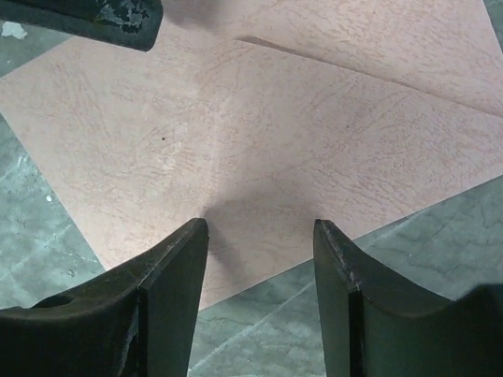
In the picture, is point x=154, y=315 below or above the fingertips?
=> below
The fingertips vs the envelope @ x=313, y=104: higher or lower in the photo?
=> lower
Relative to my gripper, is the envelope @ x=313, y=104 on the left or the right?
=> right
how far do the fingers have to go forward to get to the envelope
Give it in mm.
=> 28
